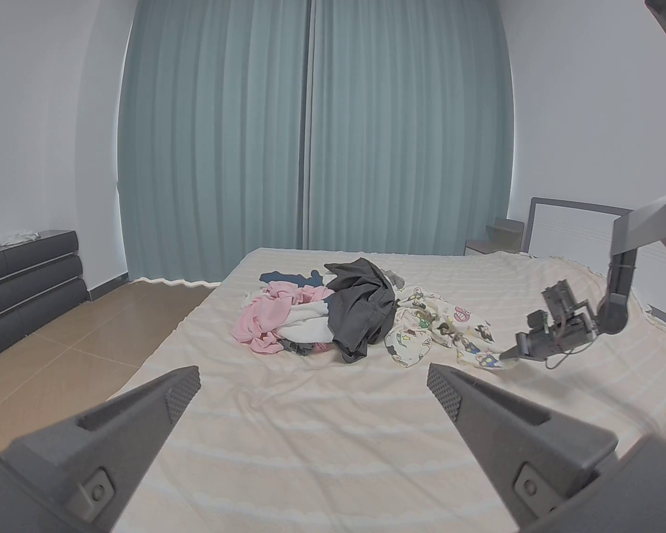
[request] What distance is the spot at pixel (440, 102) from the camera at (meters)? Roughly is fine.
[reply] 1.5 metres
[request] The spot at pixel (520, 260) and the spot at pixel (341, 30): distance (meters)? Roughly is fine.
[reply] 2.0 metres
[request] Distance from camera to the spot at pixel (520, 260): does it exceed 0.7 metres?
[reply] Yep
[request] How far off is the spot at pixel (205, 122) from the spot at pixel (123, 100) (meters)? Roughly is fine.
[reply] 0.9 metres
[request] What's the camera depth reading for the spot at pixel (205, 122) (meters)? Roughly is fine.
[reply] 1.4 metres
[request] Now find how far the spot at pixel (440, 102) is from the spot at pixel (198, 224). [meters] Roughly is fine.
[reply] 2.1 metres
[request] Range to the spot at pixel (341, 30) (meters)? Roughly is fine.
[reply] 1.3 metres
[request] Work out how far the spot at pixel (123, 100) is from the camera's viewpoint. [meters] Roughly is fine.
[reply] 1.3 metres
